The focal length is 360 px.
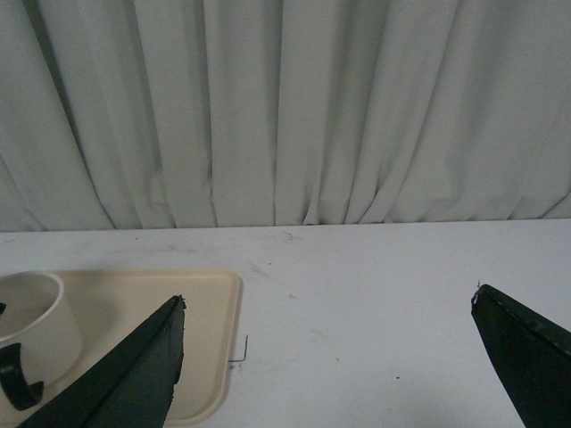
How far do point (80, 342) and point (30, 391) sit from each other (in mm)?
80

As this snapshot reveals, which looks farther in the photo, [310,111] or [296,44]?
[310,111]

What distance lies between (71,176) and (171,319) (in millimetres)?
547

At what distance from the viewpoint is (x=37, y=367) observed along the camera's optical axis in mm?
319

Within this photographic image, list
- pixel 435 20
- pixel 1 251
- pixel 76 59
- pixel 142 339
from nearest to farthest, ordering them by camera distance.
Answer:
1. pixel 142 339
2. pixel 435 20
3. pixel 76 59
4. pixel 1 251

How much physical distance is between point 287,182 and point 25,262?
0.421 m

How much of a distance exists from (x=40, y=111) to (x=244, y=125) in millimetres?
272

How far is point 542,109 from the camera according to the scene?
0.493 metres

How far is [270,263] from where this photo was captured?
534 millimetres

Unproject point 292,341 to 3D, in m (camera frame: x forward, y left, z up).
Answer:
(0.410, -0.007, -0.142)

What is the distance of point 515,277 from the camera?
50.3 cm

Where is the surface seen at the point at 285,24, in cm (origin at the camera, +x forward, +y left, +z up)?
(42.2, 0.0, 23.2)

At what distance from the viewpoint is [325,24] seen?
1.371 feet

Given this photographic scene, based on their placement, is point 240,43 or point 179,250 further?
point 179,250

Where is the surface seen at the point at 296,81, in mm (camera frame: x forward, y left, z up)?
(457, -14, 177)

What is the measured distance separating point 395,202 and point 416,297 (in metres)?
0.180

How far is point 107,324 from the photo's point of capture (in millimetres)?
428

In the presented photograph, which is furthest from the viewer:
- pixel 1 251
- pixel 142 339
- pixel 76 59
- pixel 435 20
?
pixel 1 251

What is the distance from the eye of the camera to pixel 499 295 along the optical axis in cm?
9.0

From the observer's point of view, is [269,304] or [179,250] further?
[179,250]

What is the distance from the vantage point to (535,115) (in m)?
0.498

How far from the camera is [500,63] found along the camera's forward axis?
463 mm

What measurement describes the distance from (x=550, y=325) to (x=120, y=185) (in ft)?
1.903
